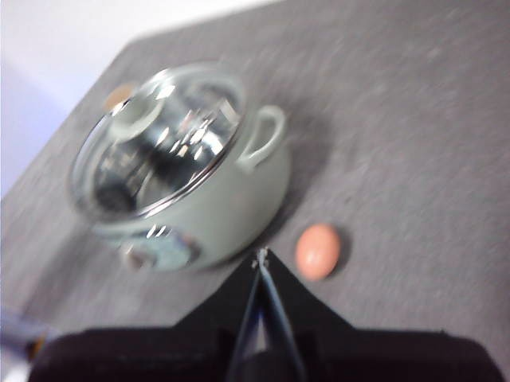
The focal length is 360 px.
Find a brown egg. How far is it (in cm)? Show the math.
Position in the image: (317, 248)
Opposite edges: (318, 224), (318, 279)
Size in the image = 279 - 224 = 55 px
Real size: about 5.5 cm
Depth = focal length * real size / size in the image = 360 * 5.5 / 55 = 36.0 cm
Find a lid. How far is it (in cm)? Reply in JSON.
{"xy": [151, 150], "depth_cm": 52.3}
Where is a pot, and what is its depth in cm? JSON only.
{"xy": [181, 173], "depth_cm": 54.1}
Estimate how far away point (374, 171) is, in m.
0.421
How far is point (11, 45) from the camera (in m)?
1.048
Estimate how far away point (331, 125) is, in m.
0.495
